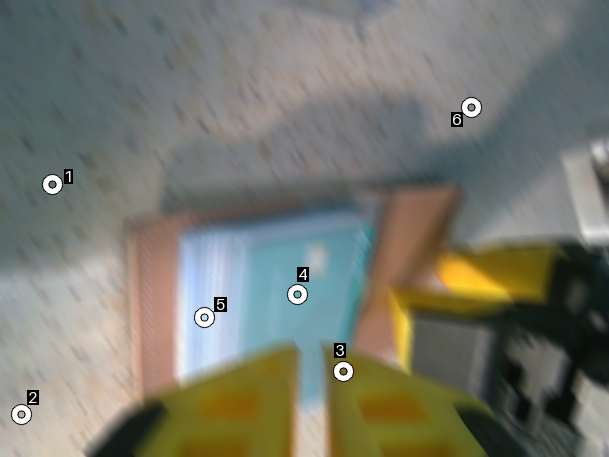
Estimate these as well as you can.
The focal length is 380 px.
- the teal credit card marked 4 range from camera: 14 cm
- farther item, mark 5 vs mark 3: Mark 5
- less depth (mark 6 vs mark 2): Mark 2
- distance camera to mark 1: 9 cm
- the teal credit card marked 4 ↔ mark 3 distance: 6 cm
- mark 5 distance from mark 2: 6 cm
